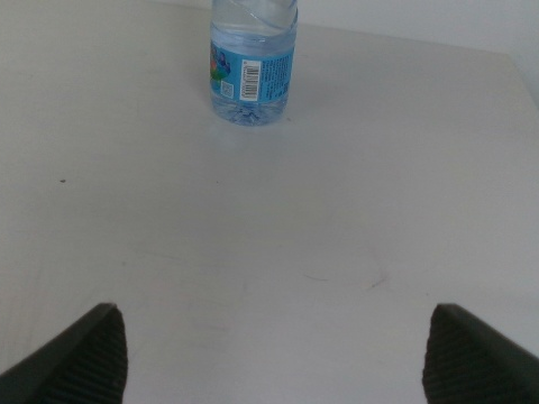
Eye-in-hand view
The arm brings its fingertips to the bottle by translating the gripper 7 mm left, 64 mm up and 281 mm forward.
